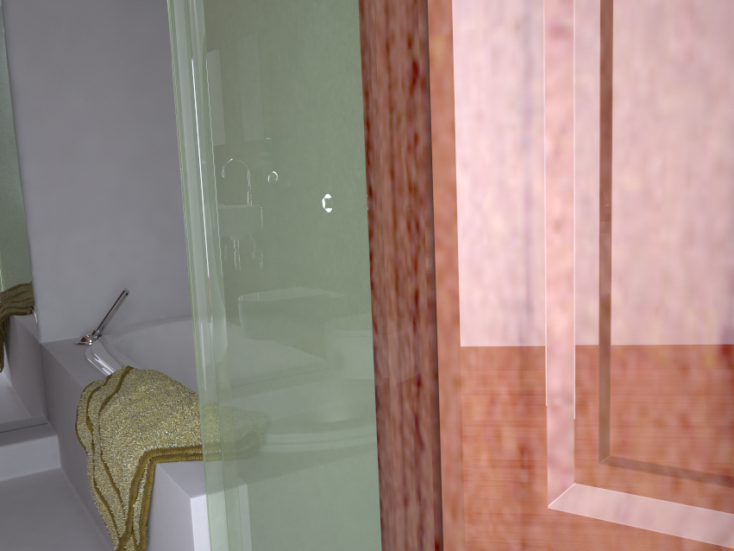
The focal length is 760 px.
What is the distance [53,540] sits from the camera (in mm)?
2288

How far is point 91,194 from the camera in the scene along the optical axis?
3.02 meters

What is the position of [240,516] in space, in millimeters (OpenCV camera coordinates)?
(-238, 452, 1421)

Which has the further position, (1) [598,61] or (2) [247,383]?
(2) [247,383]

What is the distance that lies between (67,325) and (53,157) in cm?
66

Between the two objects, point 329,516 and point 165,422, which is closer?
point 329,516

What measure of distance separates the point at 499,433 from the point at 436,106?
0.24 metres

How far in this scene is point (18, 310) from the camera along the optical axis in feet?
9.50

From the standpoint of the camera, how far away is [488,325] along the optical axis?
1.80 ft

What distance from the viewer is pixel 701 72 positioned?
46 cm

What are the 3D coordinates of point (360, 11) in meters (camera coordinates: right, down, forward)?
(-0.01, -0.24, 0.71)

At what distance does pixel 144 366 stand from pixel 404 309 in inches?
98.8

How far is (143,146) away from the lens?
3110 mm

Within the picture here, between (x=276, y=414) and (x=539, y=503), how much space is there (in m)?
0.73

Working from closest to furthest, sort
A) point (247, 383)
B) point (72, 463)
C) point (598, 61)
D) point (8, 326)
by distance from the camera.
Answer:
point (598, 61)
point (247, 383)
point (72, 463)
point (8, 326)

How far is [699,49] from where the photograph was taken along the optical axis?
46 cm

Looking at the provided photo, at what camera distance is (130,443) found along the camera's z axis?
1.76 metres

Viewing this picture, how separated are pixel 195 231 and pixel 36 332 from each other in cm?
183

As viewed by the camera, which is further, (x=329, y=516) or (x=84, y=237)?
(x=84, y=237)

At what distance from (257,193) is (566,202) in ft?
2.45

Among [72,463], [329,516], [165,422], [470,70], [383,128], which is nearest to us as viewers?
[470,70]

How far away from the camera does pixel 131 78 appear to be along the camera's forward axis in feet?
10.0

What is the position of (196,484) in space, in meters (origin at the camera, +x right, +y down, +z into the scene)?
(-0.35, 0.42, 1.54)
